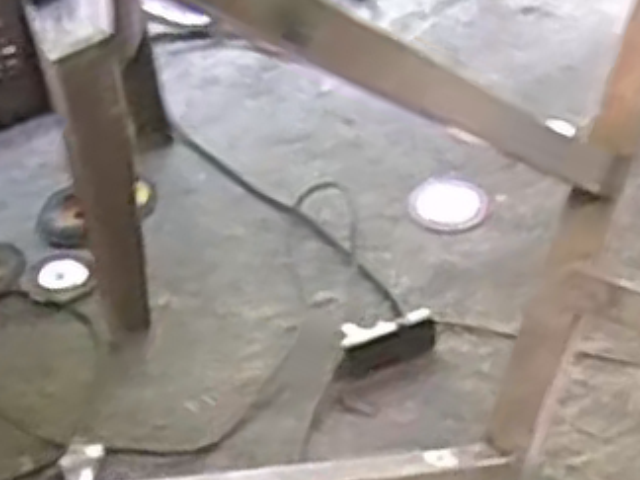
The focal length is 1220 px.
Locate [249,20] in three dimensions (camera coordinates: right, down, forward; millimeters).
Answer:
(-111, -358, 2008)

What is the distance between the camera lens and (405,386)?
1.397 metres

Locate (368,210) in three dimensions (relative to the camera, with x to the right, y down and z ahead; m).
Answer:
(0.066, -0.040, 1.622)

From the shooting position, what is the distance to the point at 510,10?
1.984 m

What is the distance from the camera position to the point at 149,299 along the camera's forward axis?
1.502 metres

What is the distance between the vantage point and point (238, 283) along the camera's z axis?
5.058 ft

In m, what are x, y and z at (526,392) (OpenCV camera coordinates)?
(0.102, 0.075, 0.598)

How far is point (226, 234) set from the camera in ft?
5.288

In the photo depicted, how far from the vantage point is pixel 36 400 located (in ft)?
4.605

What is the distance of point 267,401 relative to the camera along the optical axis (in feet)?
4.539

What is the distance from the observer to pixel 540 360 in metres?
0.598

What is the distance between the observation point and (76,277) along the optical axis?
1.567 m
